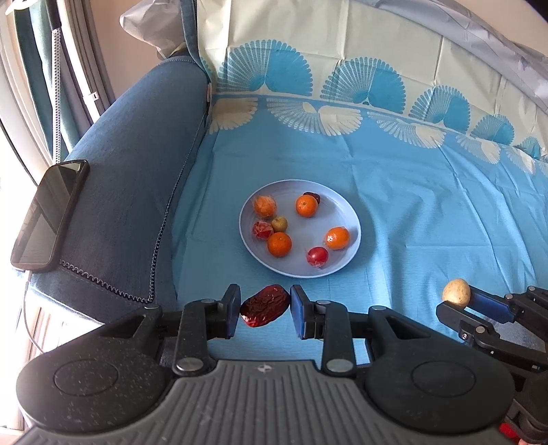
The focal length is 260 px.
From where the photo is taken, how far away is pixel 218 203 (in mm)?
445

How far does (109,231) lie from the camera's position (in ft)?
0.843

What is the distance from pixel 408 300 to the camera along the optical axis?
1.134ft

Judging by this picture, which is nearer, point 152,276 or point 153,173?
point 152,276

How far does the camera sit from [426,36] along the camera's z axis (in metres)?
0.479

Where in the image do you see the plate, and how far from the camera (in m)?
[346, 208], 0.433 m

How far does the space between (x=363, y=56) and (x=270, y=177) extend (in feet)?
1.534

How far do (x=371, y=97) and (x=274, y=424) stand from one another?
80.2cm

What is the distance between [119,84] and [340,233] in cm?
101.1

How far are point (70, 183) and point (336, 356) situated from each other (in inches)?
13.37

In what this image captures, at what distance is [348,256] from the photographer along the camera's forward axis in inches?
14.89

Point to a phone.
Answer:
(47, 212)

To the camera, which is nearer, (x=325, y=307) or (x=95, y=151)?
(x=325, y=307)

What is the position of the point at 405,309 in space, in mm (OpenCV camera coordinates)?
(212, 125, 336)

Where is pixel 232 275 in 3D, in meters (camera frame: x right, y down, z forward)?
(-0.050, 0.068, 0.366)

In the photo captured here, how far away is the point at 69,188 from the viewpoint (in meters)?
0.245

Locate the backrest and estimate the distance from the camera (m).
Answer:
(376,51), 0.541 m

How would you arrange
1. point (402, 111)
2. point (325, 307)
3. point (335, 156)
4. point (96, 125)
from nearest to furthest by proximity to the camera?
point (325, 307)
point (96, 125)
point (335, 156)
point (402, 111)

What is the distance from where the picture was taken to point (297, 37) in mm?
533

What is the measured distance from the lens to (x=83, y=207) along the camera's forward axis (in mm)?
247
